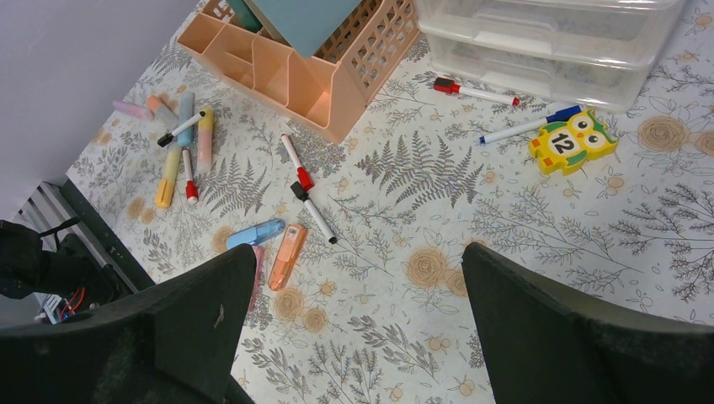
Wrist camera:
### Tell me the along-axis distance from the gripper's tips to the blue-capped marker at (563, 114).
Something like 9.4 inches.

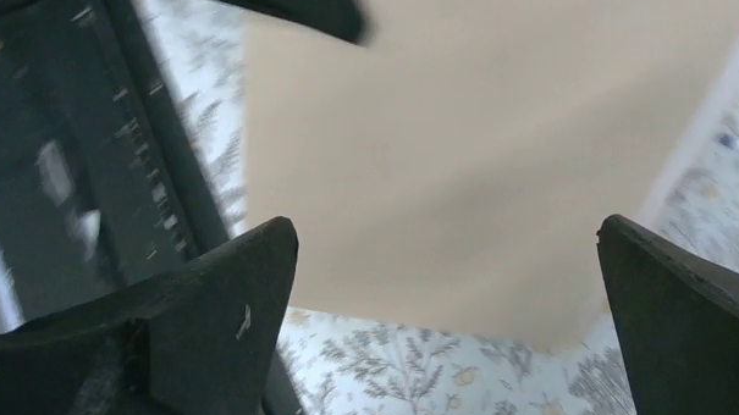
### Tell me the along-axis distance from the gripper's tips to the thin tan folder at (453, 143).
Something like 4.2 inches.

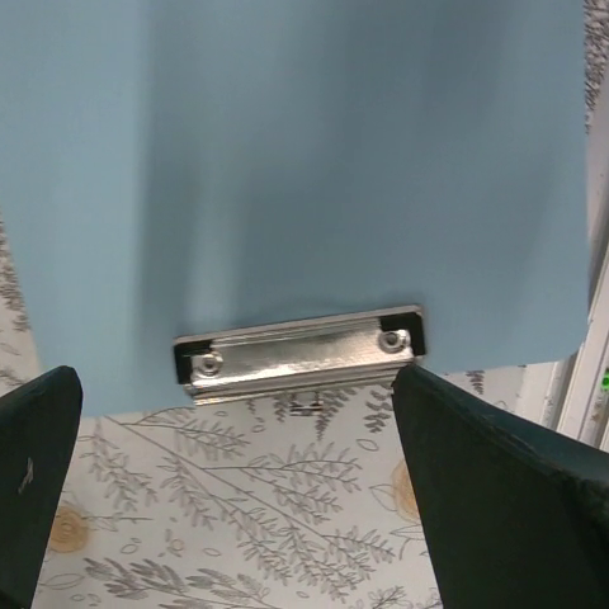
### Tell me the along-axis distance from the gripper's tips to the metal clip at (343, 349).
Something like 1.8 inches.

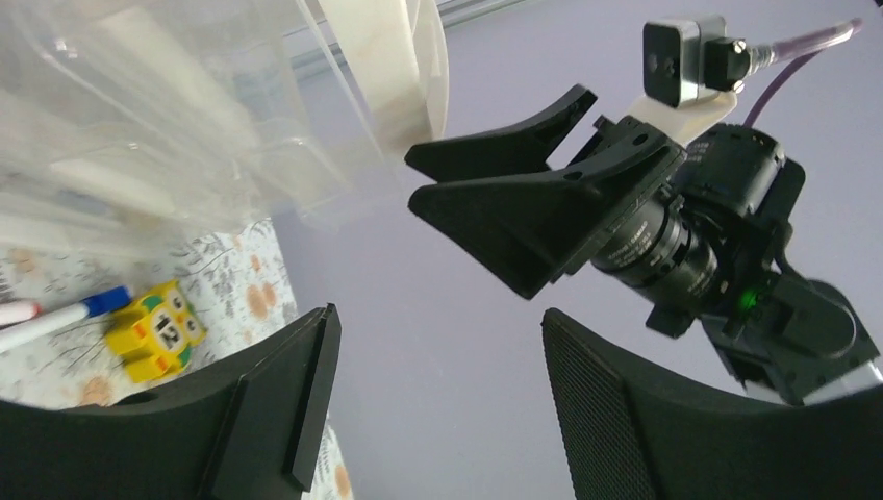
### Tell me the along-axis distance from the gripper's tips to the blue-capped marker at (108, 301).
Something like 2.6 inches.

